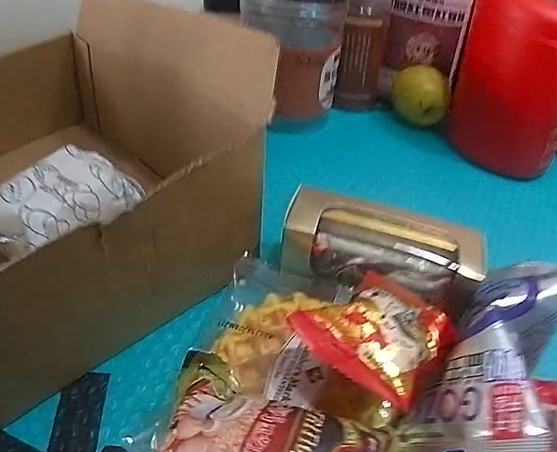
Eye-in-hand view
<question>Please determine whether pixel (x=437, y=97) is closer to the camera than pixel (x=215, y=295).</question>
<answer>no</answer>
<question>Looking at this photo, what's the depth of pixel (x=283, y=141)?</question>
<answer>around 0.375 meters</answer>
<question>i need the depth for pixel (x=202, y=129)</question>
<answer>around 0.251 meters</answer>
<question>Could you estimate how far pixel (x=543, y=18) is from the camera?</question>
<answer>around 0.283 meters</answer>
